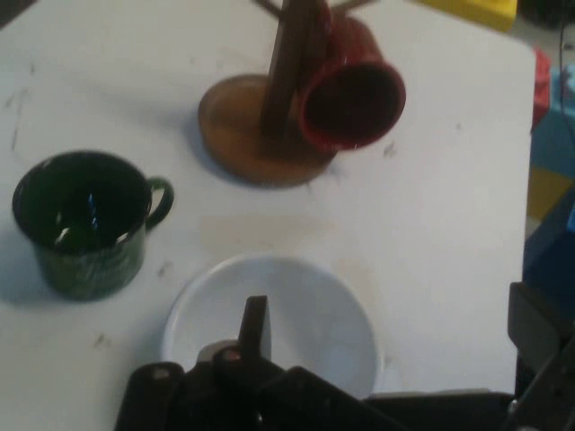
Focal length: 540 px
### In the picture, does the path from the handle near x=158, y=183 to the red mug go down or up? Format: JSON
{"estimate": "up"}

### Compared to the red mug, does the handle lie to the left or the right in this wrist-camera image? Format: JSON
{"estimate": "left"}

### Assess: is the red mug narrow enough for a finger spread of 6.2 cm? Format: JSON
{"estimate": false}

